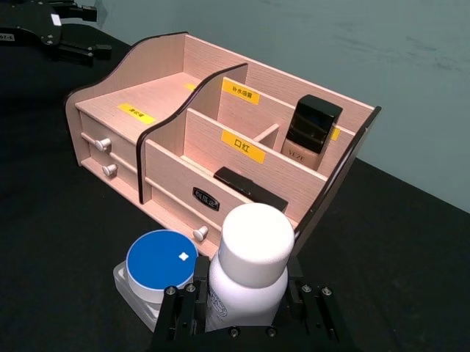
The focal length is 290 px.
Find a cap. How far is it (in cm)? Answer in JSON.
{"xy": [257, 242], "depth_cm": 12.5}
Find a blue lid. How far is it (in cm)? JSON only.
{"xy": [160, 260], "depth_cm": 21.7}
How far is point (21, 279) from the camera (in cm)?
24.1
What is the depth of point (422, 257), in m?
0.33
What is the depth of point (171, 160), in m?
0.26
